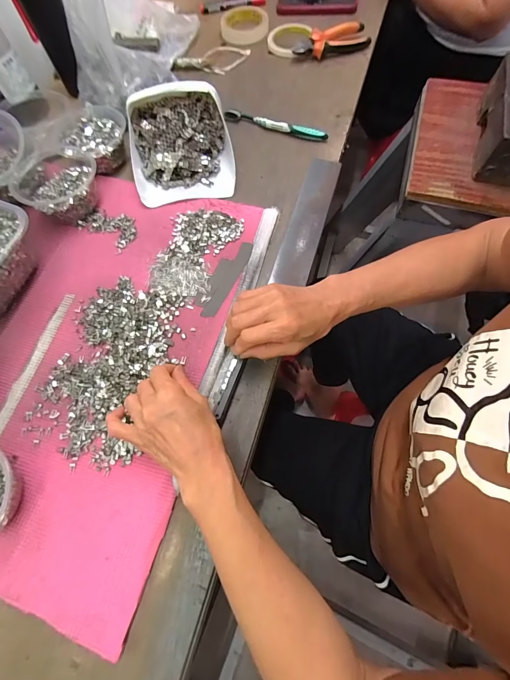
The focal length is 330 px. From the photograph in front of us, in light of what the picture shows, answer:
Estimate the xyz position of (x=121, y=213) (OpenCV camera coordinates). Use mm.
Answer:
(-204, -196, 473)

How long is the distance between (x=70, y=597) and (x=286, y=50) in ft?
2.923

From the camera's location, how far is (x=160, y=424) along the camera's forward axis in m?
0.309

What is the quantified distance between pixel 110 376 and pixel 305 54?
2.221ft

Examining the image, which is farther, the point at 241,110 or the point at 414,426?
the point at 241,110

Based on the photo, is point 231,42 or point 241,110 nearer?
point 241,110

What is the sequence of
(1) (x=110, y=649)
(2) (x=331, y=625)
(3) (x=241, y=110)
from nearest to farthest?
1. (2) (x=331, y=625)
2. (1) (x=110, y=649)
3. (3) (x=241, y=110)

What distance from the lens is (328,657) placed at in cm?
25.9

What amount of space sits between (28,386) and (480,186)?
0.715 m

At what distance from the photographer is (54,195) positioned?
43.3cm

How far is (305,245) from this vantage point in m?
0.452

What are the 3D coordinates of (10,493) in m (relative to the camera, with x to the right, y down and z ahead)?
(-0.247, 0.152, 0.330)

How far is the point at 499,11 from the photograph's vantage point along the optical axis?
2.163 feet

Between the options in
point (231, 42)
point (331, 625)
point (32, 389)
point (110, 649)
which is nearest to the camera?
point (331, 625)

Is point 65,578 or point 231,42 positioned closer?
point 65,578

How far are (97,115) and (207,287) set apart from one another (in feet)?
1.221

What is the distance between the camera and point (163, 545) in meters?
0.349

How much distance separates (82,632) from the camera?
1.036ft

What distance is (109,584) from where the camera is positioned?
32.7 centimetres

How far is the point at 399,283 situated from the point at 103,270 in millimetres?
385

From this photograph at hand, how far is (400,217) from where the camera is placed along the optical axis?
0.587 m

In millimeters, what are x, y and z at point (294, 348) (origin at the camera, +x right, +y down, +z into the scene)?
(41, 6, 357)

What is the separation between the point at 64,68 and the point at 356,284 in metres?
0.650
